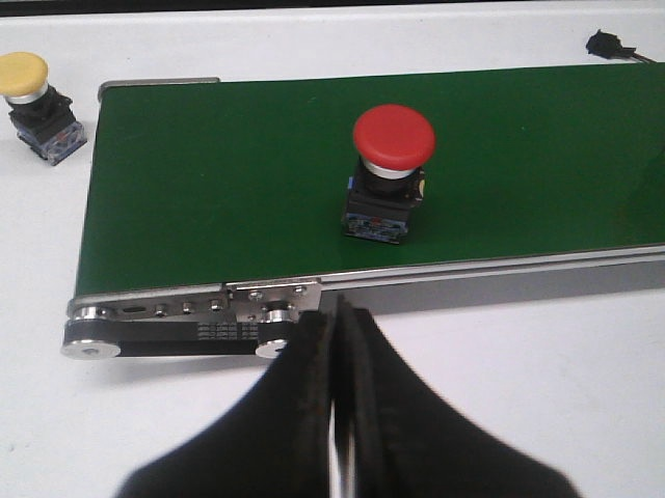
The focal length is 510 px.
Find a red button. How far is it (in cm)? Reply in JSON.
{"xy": [393, 135], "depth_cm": 22.9}
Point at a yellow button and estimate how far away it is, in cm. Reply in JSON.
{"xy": [24, 70], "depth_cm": 33.4}
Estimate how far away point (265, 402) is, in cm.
7.9
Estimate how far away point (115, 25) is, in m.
0.469
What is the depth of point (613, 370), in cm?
33.0
